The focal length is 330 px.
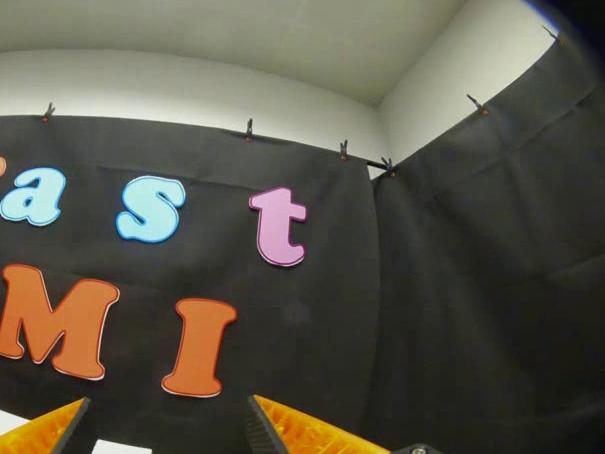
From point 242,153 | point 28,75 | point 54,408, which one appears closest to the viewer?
point 54,408

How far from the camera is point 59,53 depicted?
1.675 metres

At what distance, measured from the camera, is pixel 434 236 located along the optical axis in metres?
0.943

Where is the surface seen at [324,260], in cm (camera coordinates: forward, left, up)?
(94.3, -6.8, -10.8)

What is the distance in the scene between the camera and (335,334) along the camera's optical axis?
33.50 inches

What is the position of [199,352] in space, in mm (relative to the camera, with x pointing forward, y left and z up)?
(689, 233, -348)

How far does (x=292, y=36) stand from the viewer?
6.454 feet

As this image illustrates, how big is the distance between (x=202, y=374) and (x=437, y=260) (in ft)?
2.431

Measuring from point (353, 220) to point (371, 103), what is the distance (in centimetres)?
194.6

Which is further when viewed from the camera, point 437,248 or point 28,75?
point 28,75

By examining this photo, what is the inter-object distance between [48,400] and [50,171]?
77.8 cm

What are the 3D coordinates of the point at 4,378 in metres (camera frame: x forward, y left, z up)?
(0.441, 0.703, -0.440)

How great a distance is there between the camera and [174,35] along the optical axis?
1.889 m

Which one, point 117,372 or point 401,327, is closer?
point 117,372

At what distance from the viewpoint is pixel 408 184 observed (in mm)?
1130

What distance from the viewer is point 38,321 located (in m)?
0.542

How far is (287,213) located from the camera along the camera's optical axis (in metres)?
0.954

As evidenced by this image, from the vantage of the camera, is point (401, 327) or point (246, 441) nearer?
point (246, 441)

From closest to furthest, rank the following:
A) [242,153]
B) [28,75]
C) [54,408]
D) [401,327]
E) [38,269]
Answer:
1. [54,408]
2. [38,269]
3. [401,327]
4. [242,153]
5. [28,75]

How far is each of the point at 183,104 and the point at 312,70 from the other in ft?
3.625

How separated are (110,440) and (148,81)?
2.293 meters

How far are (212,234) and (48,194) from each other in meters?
0.514

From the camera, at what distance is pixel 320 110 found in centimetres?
229.4
